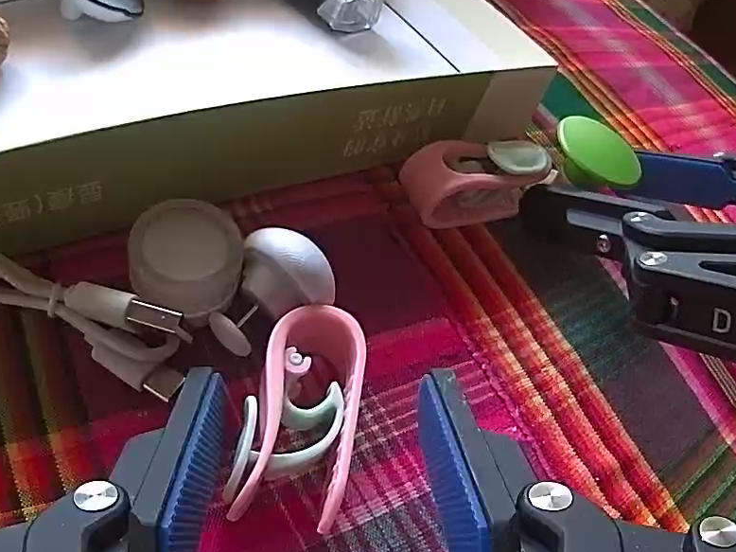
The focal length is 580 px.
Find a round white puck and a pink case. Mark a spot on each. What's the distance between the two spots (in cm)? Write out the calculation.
Round white puck: pixel (186, 253), depth ≈ 13.1 cm
Pink case: pixel (463, 184), depth ≈ 16.1 cm
Gap in the image plane ≈ 7.3 cm
Depth gap = 16.1 - 13.1 = 3.0 cm
Straight-line distance = sqrt(gap in the image plane^2 + depth gap^2) = sqrt(7.3^2 + 3.0^2) = 7.9 cm
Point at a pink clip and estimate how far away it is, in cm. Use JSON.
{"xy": [309, 399], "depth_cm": 12.7}
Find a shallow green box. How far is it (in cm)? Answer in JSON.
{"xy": [130, 170], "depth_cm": 13.4}
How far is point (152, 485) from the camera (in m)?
0.080
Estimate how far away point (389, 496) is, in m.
0.120
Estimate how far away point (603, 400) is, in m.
0.147
